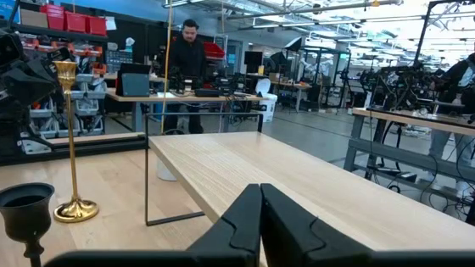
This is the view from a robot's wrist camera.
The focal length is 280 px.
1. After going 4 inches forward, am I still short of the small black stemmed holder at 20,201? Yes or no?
No.
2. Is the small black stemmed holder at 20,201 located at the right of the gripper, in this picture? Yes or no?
No.
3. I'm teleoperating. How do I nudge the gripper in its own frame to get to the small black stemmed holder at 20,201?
5.8 inches left, 1.5 inches down, 2.2 inches forward.
